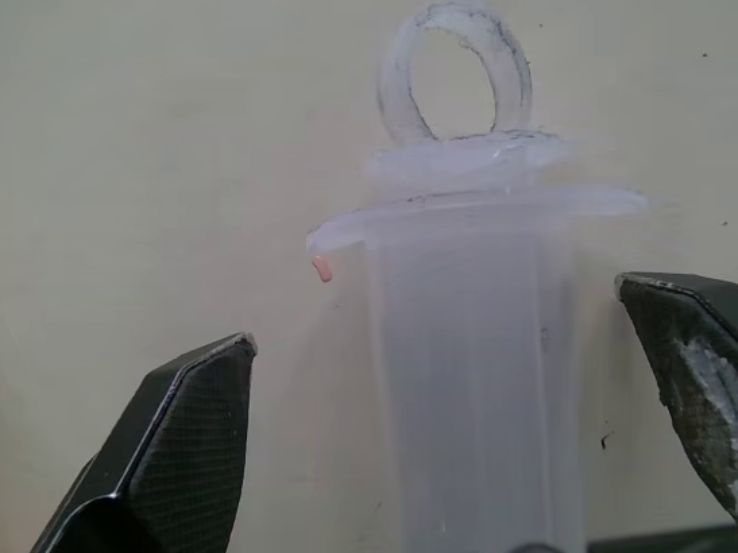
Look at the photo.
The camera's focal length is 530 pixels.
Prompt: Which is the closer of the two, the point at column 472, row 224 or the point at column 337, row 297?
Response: The closer one is the point at column 472, row 224.

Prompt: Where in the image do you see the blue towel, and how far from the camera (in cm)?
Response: I don't see the blue towel anywhere in the frame.

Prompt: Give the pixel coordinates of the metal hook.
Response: I don't see a metal hook.

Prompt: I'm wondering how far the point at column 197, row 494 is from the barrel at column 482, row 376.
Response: About 4.8 cm.

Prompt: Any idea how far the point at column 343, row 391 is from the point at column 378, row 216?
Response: Looks like 3.9 cm.

